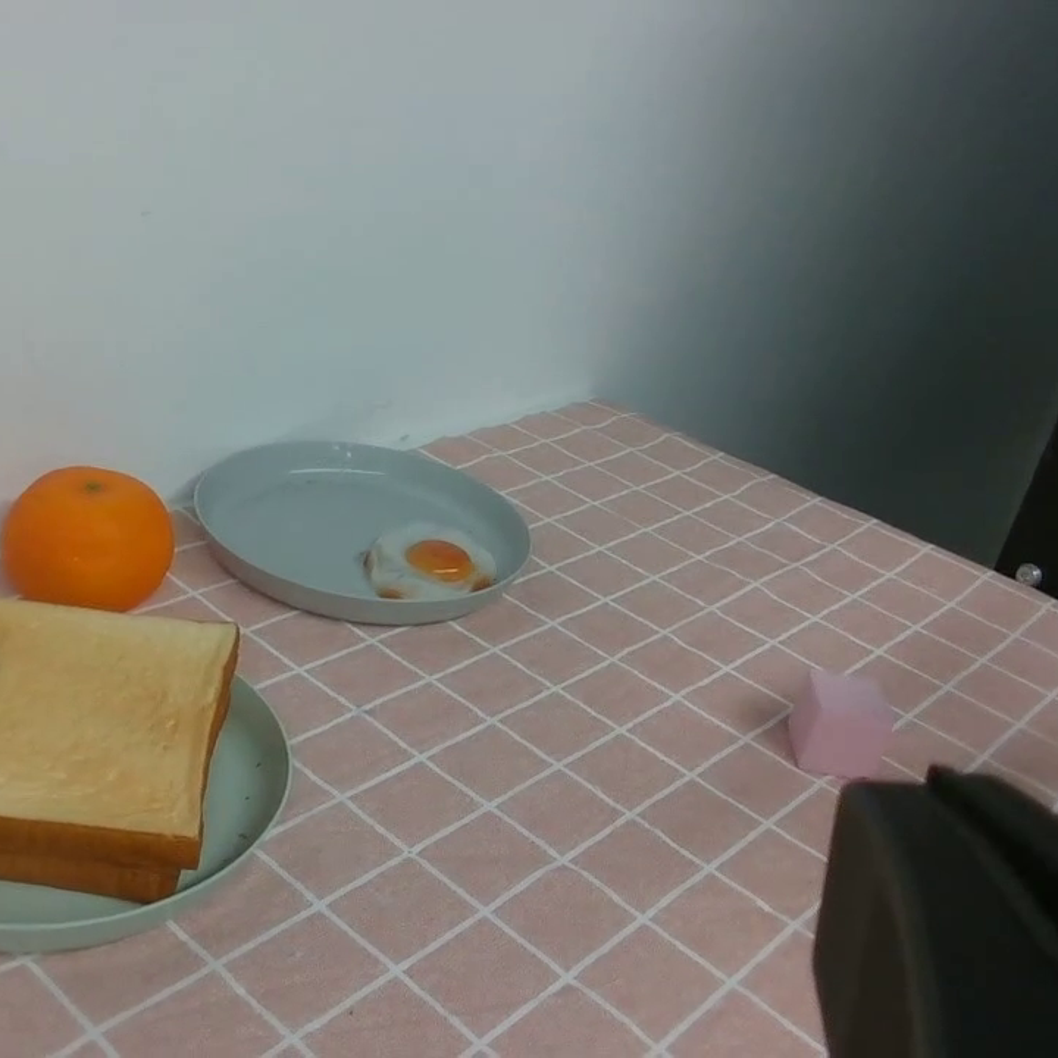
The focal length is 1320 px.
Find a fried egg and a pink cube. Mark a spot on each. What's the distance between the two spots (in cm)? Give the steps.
Fried egg: at (428, 563), depth: about 76.7 cm
Pink cube: at (839, 714), depth: about 63.4 cm
Offset in the image plane: about 20.6 cm
Depth offset = 76.7 - 63.4 = 13.3 cm
Distance = sqrt(offset in the image plane^2 + depth offset^2) = sqrt(20.6^2 + 13.3^2) = 24.5 cm
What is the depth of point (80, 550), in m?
0.626
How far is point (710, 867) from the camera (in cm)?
57.5
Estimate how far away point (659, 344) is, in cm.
107.4
